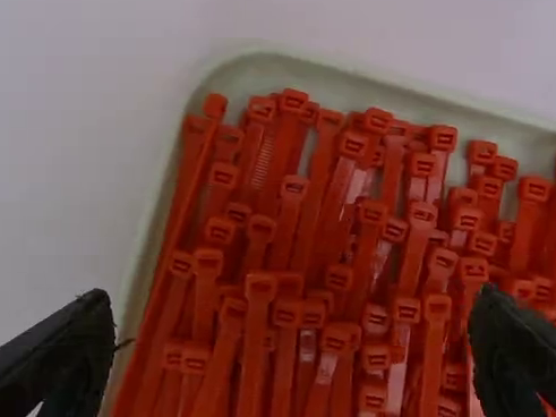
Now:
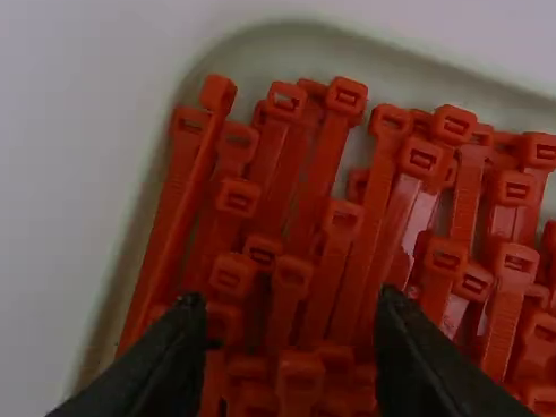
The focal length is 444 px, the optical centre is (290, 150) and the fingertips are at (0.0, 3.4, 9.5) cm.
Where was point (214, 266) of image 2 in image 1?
[208, 225]
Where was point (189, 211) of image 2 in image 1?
[194, 186]
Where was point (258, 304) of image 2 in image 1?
[240, 248]
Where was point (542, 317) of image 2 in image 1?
[442, 251]
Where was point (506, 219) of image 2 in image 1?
[419, 186]
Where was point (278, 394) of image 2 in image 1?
[246, 296]
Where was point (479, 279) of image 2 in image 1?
[397, 227]
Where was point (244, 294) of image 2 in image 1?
[231, 242]
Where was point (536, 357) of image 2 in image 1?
[439, 278]
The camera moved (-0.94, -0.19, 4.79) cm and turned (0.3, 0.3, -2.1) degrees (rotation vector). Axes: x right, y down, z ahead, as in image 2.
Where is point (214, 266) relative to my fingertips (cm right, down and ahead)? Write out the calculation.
Match in image 1: (208, 225)
Lens distortion: small
Corrected for the turn = (208, 225) rotated by (-0.3, -0.3, 2.1) degrees = (203, 224)
Parallax in y = 224 − 266 = -42 px
Pixels from centre = 224 − 150 = 74 px
Depth = (focal length × move down − pixels from centre × move ahead) ÷ parallax = (444 × (-0.19) − 74 × 4.79) ÷ (-42) = (-84.36 − 354.46) ÷ (-42) = -438.82 ÷ (-42) = 10.4 cm
Right of the camera = (x − centre x) × depth ÷ focal length = (214 − 290) × 10.4 ÷ 444 = -1.8 cm
Down from the camera = (y − centre y) × depth ÷ focal length = (266 − 150) × 10.4 ÷ 444 = 2.7 cm
From the fingertips = (right, down, depth) − fingertips = (-1.8, 2.7, 10.4) − (0.0, 3.4, 9.5) = (-1.8, -0.7, 0.9) cm
If I closed now, would that point be between the fingertips? maybe
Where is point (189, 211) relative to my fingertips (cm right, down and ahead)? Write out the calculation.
Match in image 1: (194, 186)
Lens distortion: small
Corrected for the turn = (194, 186) rotated by (-0.3, -0.3, 2.1) degrees = (190, 185)
Parallax in y = 185 − 211 = -26 px
Pixels from centre = 185 − 150 = 35 px
Depth = (focal length × move down − pixels from centre × move ahead) ÷ parallax = (444 × (-0.19) − 35 × 4.79) ÷ (-26) = (-84.36 − 167.65) ÷ (-26) = -252.01 ÷ (-26) = 9.7 cm
Right of the camera = (x − centre x) × depth ÷ focal length = (189 − 290) × 9.7 ÷ 444 = -2.2 cm
Down from the camera = (y − centre y) × depth ÷ focal length = (211 − 150) × 9.7 ÷ 444 = 1.3 cm
From the fingertips = (right, down, depth) − fingertips = (-2.2, 1.3, 9.7) − (0.0, 3.4, 9.5) = (-2.2, -2.1, 0.2) cm
If I closed now, would that point be between the fingertips? no
